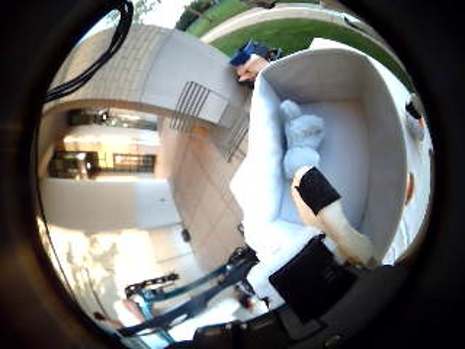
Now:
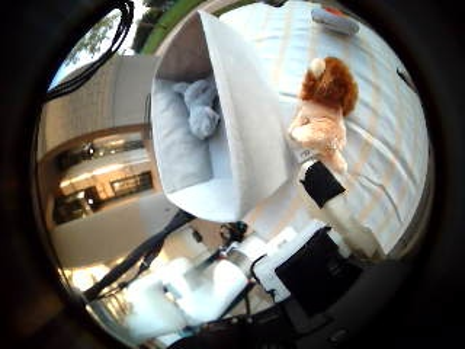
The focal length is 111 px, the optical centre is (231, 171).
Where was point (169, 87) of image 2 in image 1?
[272, 98]
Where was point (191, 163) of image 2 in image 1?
[272, 202]
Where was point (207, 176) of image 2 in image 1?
[277, 216]
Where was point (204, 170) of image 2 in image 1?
[277, 210]
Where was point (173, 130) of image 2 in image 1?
[269, 158]
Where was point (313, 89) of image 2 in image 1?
moved
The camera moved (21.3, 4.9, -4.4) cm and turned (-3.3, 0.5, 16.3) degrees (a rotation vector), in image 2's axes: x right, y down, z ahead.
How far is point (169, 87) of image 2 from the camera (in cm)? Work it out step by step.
Same point in image 1: (272, 98)
Lens distortion: too large to triangulate
Estimated depth ~ 24.1 cm
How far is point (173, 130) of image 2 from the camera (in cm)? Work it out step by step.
Same point in image 1: (269, 158)
Lens distortion: too large to triangulate
Estimated depth ~ 25.8 cm
